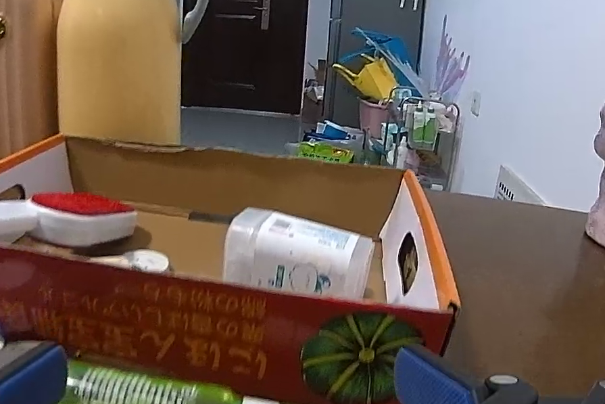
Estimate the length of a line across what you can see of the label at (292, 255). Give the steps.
Real size: about 5.4 cm
Edge pixels: (256, 246), (348, 269)
Size in pixels = sqrt((348 - 256)^2 + (269 - 246)^2) = 95 px
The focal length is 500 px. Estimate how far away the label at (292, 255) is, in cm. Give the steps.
Depth = focal length * real size / size in pixels = 500 * 5.4 / 95 = 28.4 cm
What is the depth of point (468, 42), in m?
1.773
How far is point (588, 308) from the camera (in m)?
0.342
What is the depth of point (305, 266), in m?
0.279
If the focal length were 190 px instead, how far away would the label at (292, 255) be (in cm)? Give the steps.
Depth = focal length * real size / size in pixels = 190 * 5.4 / 95 = 10.8 cm
